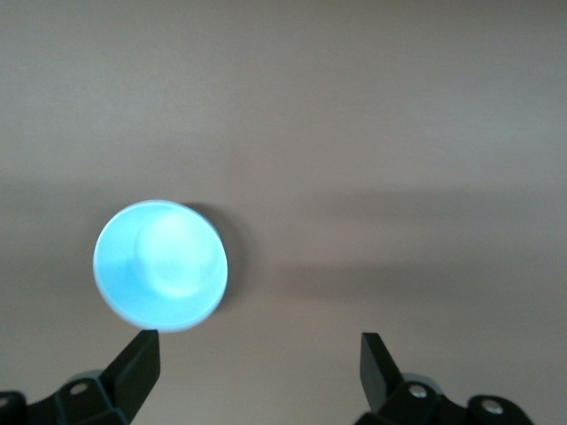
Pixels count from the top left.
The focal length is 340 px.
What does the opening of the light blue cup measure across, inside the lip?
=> 11 centimeters
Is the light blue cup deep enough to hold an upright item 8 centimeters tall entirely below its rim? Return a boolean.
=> false
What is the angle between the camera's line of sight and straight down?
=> 10 deg
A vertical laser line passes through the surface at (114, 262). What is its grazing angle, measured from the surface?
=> 21 deg
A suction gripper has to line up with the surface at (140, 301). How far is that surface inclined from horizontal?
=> 70 deg
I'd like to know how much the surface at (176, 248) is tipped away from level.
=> 2 deg
